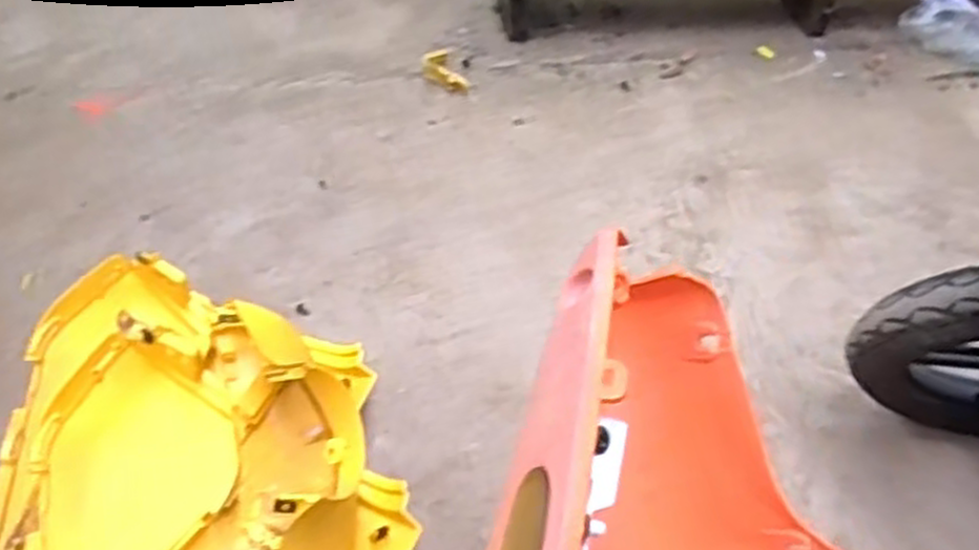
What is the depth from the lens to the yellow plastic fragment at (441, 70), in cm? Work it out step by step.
Edge pixels: (424, 54), (470, 87)
Physical size across the view ~ 9.1 cm
Apparent size = sqrt((470 - 424)**2 + (87 - 54)**2) = 57 px
Focal length ~ 840 px
Distance = focal length * physical size / apparent size = 840 * 9.1 / 57 = 134.1 cm
